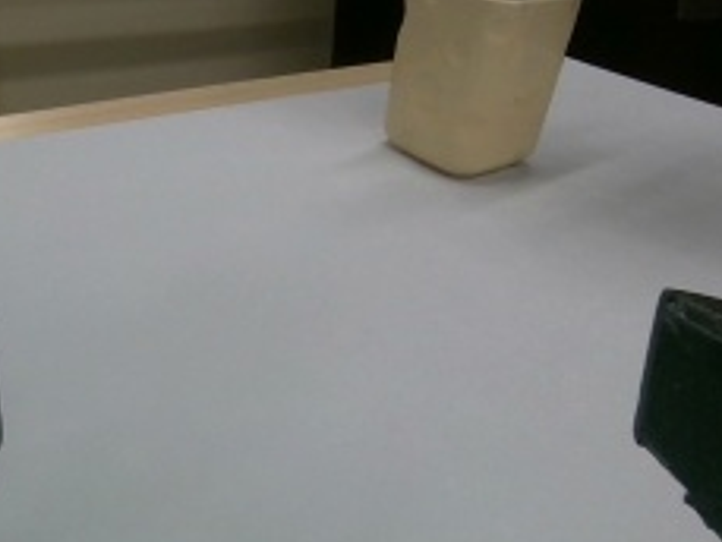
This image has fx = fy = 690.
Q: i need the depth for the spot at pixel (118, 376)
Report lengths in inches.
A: 9.7 in.
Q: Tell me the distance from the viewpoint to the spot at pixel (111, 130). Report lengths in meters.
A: 0.437 m.
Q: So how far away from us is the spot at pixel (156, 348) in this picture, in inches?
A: 10.4 in.
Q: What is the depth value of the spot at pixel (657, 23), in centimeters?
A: 110.0 cm.
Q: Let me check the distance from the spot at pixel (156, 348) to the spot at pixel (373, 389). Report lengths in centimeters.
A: 8.7 cm.
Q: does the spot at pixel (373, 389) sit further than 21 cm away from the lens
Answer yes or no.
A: Yes.
